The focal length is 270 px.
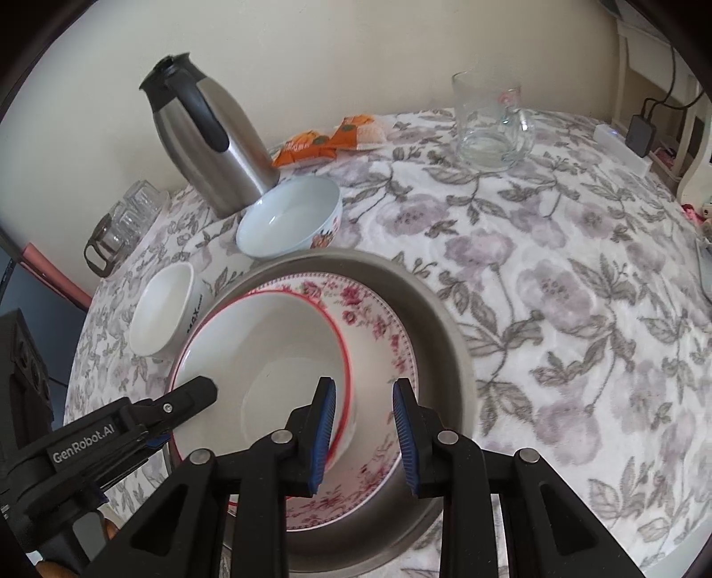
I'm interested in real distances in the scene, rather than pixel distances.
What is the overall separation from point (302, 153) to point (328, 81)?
19.1 centimetres

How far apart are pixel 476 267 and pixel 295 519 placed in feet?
0.752

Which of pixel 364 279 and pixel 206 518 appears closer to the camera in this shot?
pixel 206 518

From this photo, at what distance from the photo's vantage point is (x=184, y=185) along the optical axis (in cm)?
52.1

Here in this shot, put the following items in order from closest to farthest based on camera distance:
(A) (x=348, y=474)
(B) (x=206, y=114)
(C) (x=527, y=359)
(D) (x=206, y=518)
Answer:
(D) (x=206, y=518)
(A) (x=348, y=474)
(C) (x=527, y=359)
(B) (x=206, y=114)

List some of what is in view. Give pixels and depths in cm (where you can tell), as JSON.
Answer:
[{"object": "plate", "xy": [383, 325], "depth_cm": 17.0}, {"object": "floral cloth", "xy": [579, 289], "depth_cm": 18.3}, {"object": "steel thermos jug", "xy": [209, 138], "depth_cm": 22.0}, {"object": "glass mug", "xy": [490, 120]}]

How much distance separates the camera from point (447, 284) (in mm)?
220

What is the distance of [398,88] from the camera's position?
0.368 metres

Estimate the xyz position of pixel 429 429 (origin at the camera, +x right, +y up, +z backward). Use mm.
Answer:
(22, -37, -81)

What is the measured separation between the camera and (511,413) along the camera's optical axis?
0.532 ft

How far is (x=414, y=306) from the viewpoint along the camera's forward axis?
0.537 ft

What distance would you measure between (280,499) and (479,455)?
0.056m

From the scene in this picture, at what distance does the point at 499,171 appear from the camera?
26.2cm

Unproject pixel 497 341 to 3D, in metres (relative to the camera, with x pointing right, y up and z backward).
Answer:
(0.103, -0.021, -0.188)

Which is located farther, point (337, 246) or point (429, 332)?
point (337, 246)

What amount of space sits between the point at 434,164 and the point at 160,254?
1.553ft

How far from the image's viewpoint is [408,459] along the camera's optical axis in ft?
0.254

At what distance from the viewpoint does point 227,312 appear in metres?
0.147
